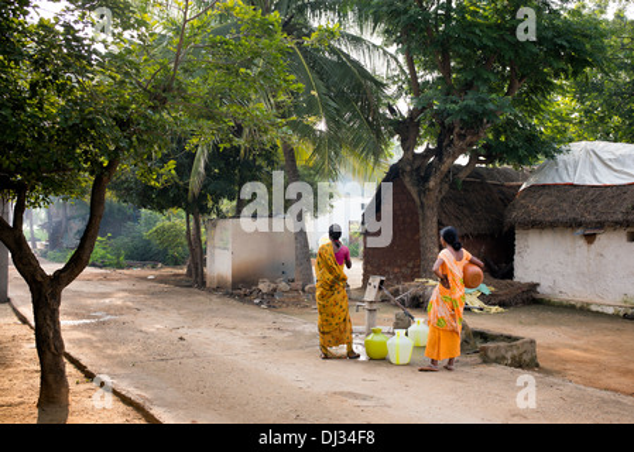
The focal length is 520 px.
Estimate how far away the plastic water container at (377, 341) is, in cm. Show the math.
Endpoints: (376, 327), (376, 360)
Physical span ≈ 41.3 cm
Span in the image = 360 − 327 = 33 px
Depth = focal length × physical span ÷ span in the image = 520 × 41.3 ÷ 33 = 650.8 cm
